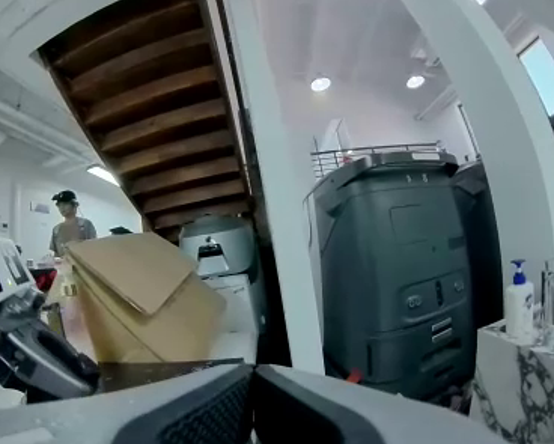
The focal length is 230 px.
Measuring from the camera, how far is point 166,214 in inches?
94.31

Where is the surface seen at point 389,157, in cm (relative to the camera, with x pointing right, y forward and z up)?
(35.8, 69.7, 21.3)

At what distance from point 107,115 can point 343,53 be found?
4.911 metres

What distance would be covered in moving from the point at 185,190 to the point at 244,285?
5.193ft

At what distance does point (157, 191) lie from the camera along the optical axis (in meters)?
2.144

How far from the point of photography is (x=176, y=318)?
0.546 meters

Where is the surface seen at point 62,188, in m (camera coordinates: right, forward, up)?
(-2.781, 2.289, 0.538)

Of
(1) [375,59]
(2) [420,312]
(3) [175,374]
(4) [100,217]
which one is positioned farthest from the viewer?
(1) [375,59]

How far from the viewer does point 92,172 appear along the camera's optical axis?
245.9cm

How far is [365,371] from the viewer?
0.648m

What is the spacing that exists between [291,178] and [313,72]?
5536mm

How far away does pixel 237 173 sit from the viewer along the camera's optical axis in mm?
2146

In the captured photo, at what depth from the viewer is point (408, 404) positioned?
0.060 meters

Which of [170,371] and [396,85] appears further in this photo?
[396,85]

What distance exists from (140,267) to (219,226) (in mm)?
913

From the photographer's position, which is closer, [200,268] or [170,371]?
[170,371]

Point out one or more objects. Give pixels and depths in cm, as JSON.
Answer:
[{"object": "dark bin", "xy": [411, 265], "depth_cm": 68.7}]

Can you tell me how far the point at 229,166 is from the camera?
2072mm
